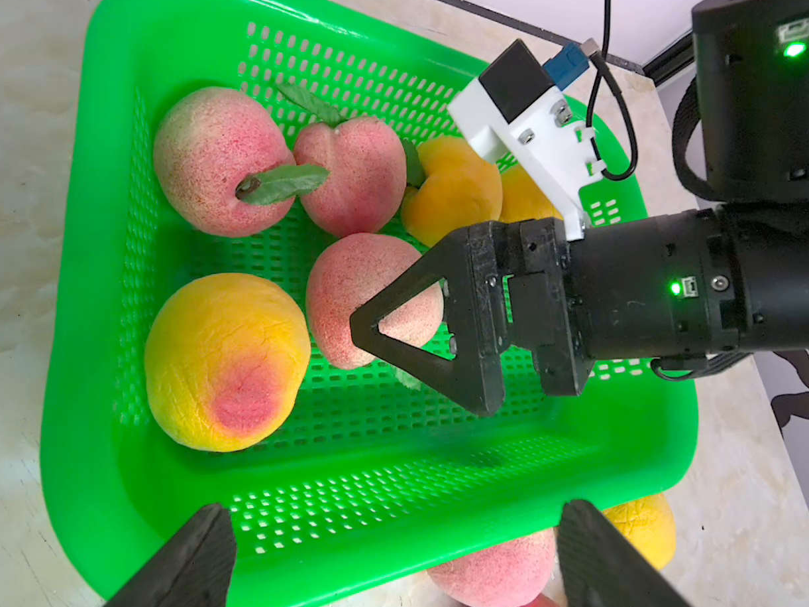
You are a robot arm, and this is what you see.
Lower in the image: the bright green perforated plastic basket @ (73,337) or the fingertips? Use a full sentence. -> The fingertips are lower in the image.
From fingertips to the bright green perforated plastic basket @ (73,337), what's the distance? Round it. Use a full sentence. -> The Euclidean distance from the gripper fingertips to the bright green perforated plastic basket @ (73,337) is 12 cm.
